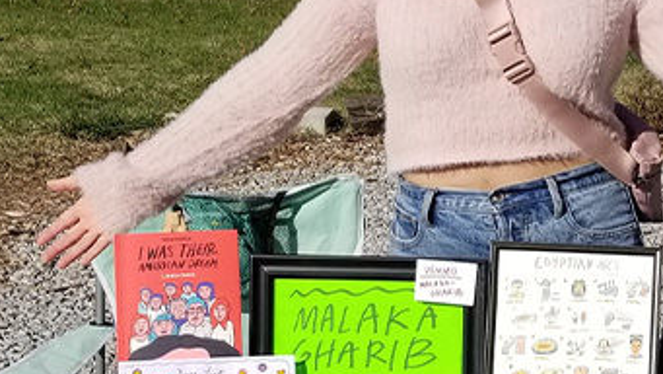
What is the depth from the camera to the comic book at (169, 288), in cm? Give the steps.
Edge pixels: (177, 230), (177, 355)
Actual size parallel to the image plane ≈ 19.7 cm
Apparent size = 355 - 230 = 125 px
Focal length ≈ 1830 px
Depth = focal length * actual size / apparent size = 1830 * 19.7 / 125 = 288.4 cm
